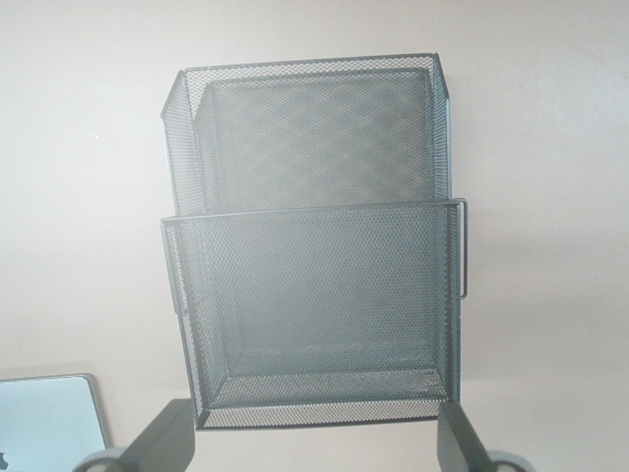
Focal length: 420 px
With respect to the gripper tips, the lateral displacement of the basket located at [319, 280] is 2.0 cm to the left.
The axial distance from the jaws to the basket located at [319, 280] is 34.3 cm.
